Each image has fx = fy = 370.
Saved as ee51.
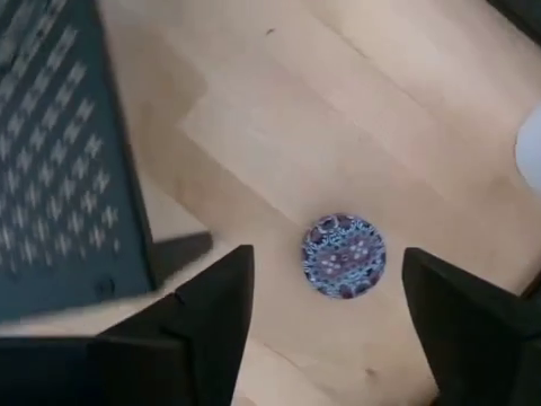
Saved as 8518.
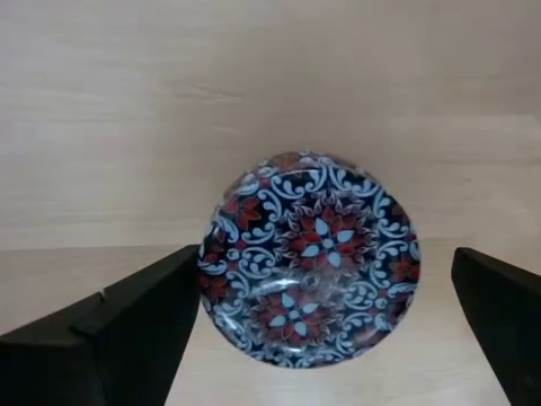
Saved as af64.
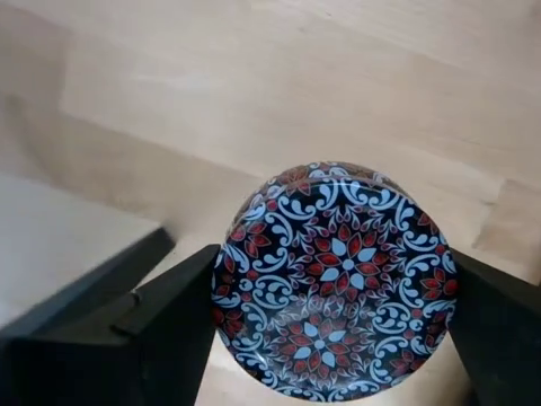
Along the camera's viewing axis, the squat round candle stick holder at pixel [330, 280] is 0.084 m out.
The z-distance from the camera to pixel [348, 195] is 0.079 m.
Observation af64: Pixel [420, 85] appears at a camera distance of 0.195 m.
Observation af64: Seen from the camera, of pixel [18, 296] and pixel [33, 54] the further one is pixel [18, 296].
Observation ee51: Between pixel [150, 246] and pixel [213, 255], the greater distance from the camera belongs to pixel [213, 255].
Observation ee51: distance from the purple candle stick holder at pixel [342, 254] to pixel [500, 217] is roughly 0.149 m
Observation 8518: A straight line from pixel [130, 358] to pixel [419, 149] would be 0.110 m long.
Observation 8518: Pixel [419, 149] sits 0.127 m from the camera.
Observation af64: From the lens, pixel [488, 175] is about 0.205 m away.
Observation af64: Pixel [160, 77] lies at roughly 0.209 m from the camera.
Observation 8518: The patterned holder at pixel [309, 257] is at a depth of 0.095 m.
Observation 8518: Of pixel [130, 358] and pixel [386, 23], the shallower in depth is pixel [130, 358].
